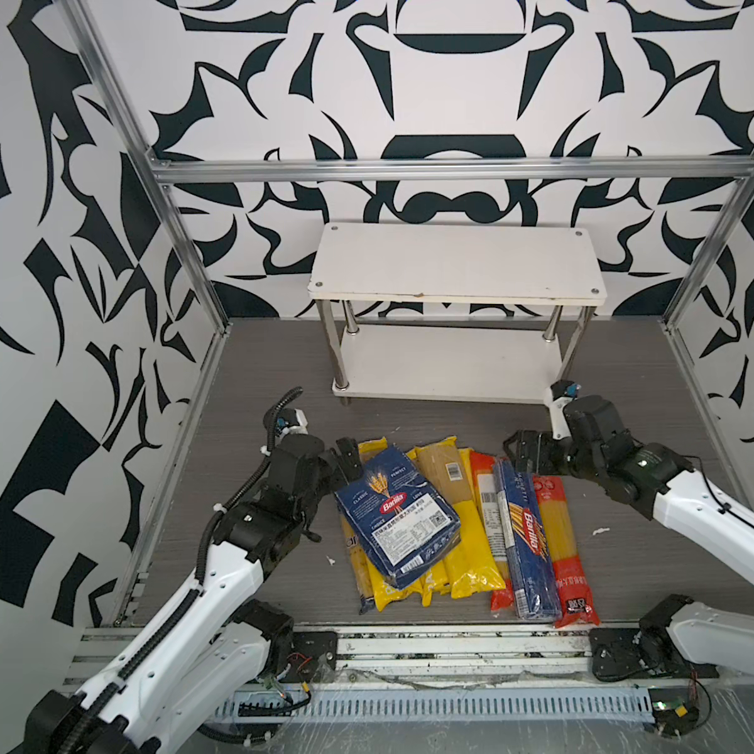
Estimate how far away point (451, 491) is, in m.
0.89
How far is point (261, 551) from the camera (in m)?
0.54
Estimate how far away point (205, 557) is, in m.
0.52
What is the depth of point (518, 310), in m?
1.27
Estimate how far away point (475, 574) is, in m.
0.78
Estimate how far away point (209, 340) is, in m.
1.25
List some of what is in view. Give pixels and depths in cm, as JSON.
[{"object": "red spaghetti bag labelled", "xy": [489, 470], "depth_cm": 91.8}, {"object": "blue Barilla spaghetti box", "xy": [530, 550], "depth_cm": 80.4}, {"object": "yellow Pastatime bag barcode", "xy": [475, 568], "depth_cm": 77.8}, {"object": "yellow Pastatime bag", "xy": [438, 579], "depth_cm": 79.0}, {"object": "white two-tier metal shelf", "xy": [479, 313], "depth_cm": 126.9}]
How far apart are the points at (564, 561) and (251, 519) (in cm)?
53.0
